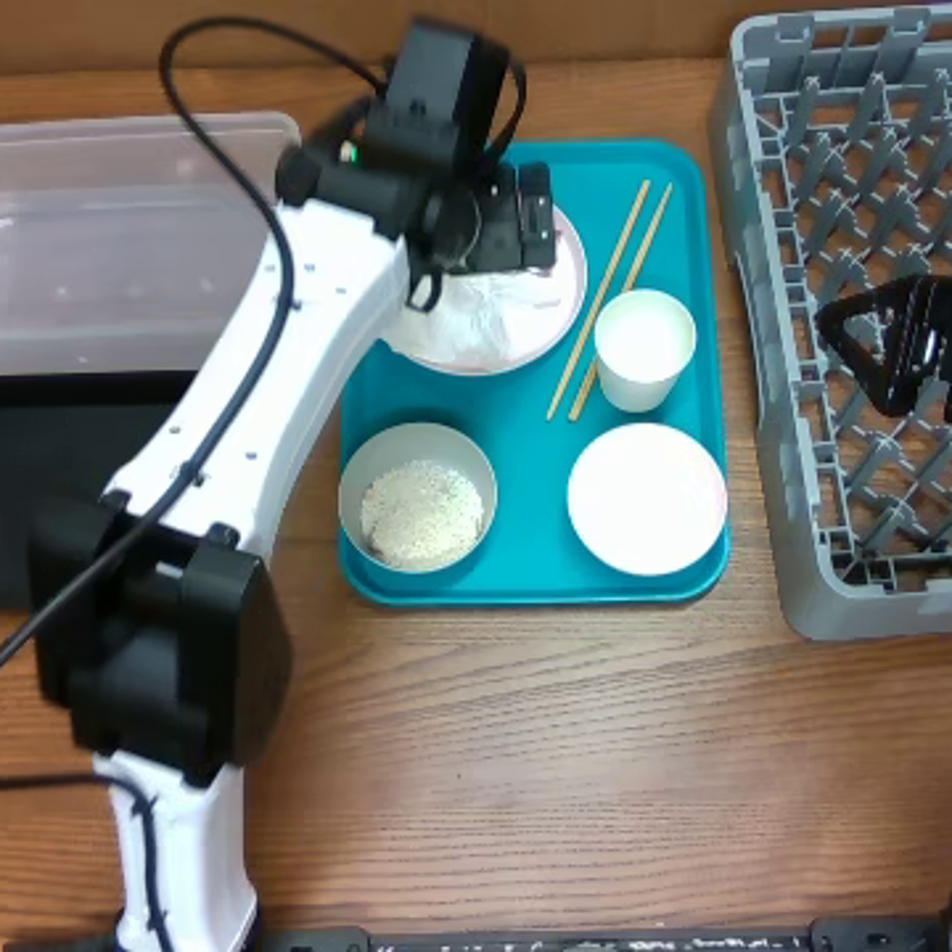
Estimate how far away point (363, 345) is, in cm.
56.7
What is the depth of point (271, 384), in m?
0.507
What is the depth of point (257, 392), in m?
0.503
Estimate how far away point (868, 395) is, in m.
0.584
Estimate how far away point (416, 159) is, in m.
0.572
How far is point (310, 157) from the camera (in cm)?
56.9
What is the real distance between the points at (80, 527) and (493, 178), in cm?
37.6
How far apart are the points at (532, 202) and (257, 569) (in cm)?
38.3
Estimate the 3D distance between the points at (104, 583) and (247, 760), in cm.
9.8
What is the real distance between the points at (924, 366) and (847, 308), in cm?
5.9
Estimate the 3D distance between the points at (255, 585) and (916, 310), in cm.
31.7
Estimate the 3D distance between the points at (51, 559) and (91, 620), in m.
0.030
